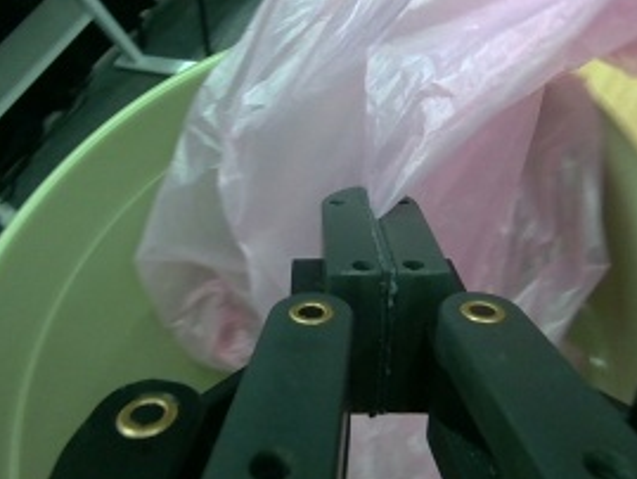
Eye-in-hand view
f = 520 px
The photo places the point at (145, 129) at a depth of 0.215 metres.
Of the point at (43, 283) and the point at (282, 409), the one with the larger depth is the point at (43, 283).
The distance from the camera to the point at (396, 46) is 0.132 metres.
The point at (129, 13) lies at roughly 2.021 metres from the camera.
By my estimate, the point at (380, 297) is 0.084 metres from the camera.
By my estimate, the point at (103, 48) is 2.093 metres from the camera.
